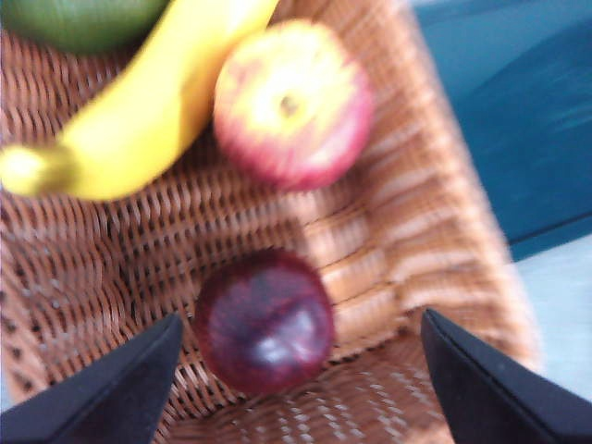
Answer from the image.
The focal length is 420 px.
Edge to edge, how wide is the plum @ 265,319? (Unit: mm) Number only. 55
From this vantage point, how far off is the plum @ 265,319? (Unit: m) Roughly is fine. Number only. 0.15
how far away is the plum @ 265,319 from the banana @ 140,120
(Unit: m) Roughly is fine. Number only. 0.09
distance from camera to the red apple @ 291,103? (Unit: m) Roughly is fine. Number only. 0.16
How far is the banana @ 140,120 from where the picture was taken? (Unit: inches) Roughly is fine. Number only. 7
